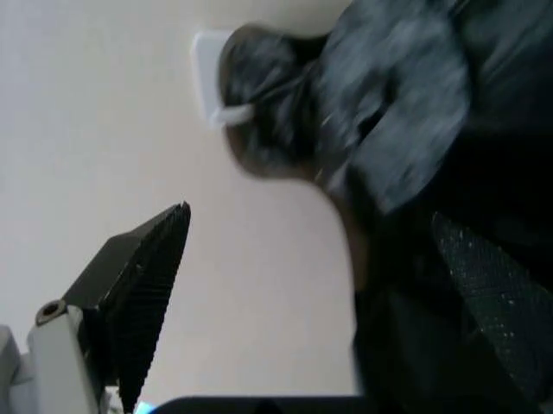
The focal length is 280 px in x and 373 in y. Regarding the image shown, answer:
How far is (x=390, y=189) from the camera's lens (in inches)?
5.74

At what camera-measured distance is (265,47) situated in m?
0.158

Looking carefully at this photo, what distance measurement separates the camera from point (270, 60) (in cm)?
16.0

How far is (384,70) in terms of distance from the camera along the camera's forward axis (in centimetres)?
13.3

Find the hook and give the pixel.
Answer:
(213, 83)

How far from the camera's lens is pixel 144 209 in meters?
0.292

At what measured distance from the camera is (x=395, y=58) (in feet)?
0.425
